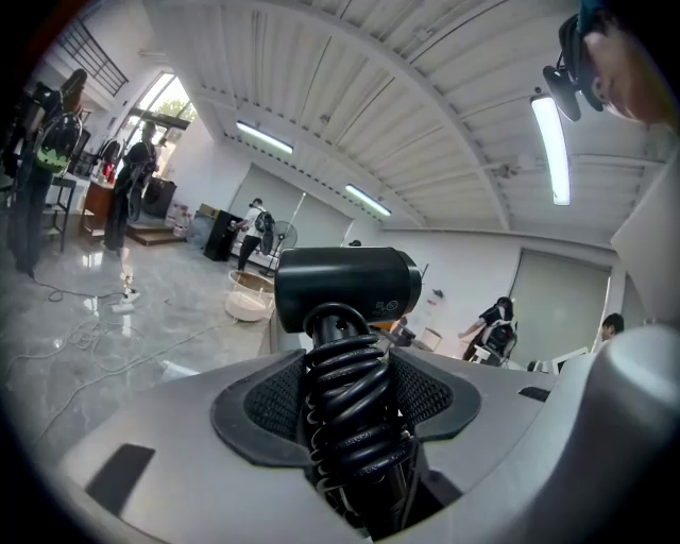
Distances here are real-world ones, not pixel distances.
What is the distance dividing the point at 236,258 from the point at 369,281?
4655 millimetres

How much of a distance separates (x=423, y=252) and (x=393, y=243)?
3.679ft

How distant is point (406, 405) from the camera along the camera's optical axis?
0.211 feet

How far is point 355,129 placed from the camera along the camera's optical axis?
6.383 feet

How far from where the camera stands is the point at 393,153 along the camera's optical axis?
7.079 feet

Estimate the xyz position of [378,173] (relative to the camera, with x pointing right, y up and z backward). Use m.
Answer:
(0.652, 1.932, -2.860)

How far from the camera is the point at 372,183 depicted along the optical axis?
9.863 feet

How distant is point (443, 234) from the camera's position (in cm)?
343.6

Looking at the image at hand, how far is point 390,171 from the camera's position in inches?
103.85

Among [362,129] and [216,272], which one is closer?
[362,129]

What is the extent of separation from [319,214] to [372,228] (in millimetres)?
1854

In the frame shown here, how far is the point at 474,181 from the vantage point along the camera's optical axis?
1.828 meters

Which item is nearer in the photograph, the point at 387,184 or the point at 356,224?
the point at 387,184

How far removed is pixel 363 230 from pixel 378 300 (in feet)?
17.562

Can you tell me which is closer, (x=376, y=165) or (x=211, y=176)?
(x=376, y=165)

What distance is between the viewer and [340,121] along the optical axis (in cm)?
188.1

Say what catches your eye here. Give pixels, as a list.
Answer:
- coiled cord (345,384)

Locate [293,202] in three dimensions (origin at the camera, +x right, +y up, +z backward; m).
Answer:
(-1.508, 2.013, -4.352)
